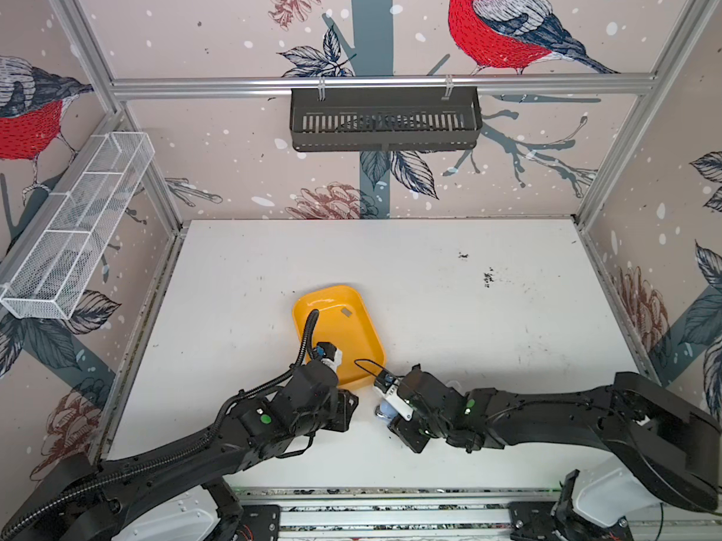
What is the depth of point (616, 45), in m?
0.89
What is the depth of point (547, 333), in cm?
100.9
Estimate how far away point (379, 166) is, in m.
1.15
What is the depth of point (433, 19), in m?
0.88
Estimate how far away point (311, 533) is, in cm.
75.6
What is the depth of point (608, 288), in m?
1.14
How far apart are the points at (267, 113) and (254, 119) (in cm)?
3.7
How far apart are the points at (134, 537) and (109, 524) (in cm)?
11.7
